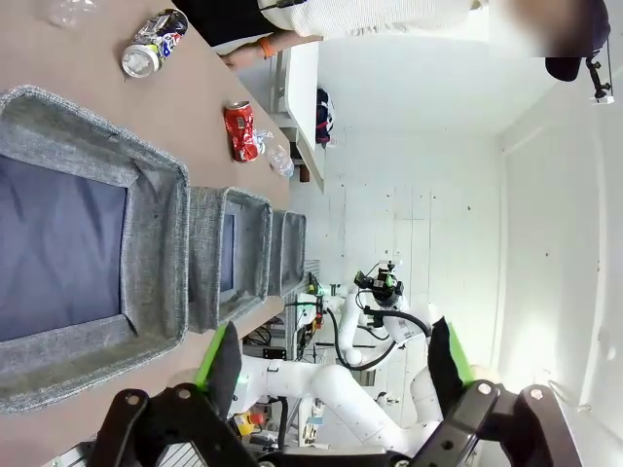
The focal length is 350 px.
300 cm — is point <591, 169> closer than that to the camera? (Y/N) Y
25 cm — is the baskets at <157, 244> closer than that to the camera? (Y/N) N
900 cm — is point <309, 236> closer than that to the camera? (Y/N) Y
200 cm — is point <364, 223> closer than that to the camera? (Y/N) N
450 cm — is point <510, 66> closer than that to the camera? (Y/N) Y
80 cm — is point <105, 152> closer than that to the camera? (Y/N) Y
